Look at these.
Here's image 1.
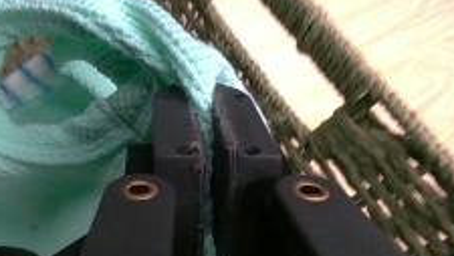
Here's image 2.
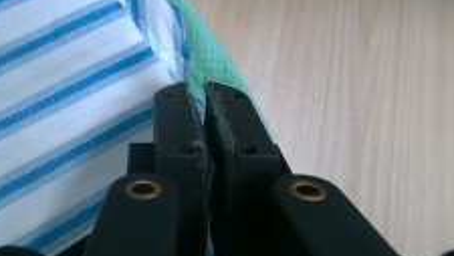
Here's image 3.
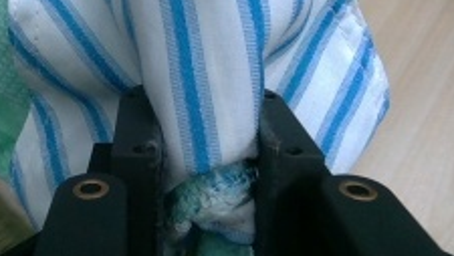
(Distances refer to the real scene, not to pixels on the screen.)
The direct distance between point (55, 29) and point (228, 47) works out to 3.9 cm.
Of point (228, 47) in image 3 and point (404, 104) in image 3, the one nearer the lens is point (228, 47) in image 3.
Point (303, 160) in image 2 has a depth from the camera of 16.7 cm.
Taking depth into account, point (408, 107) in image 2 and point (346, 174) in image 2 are 4.7 cm apart.
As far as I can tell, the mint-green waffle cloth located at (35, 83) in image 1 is 13.8 cm from the camera.
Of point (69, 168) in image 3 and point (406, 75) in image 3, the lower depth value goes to point (69, 168) in image 3.
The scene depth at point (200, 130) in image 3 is 8.6 cm.
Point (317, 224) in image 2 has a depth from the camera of 6.5 cm.
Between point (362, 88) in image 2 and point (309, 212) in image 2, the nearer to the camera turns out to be point (309, 212) in image 2.
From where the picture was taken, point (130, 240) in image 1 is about 6.0 cm away.
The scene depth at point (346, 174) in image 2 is 17.2 cm.
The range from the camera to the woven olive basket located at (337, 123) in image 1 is 18.3 cm.
